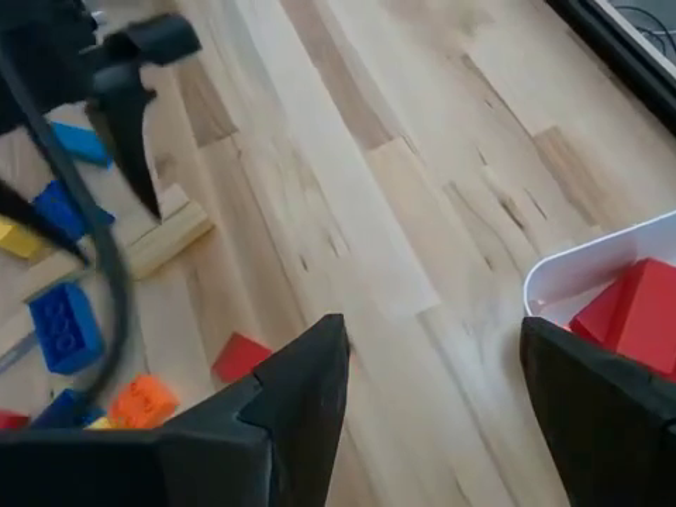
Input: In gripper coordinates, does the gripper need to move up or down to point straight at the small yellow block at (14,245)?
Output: down
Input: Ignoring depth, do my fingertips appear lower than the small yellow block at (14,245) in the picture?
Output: yes
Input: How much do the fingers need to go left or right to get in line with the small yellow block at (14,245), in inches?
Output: left 13.1
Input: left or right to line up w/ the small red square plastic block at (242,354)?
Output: left
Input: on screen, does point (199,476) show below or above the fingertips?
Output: below
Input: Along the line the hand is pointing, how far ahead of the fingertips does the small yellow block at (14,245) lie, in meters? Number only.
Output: 0.264
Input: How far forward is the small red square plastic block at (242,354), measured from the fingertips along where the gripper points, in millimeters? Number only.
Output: 192
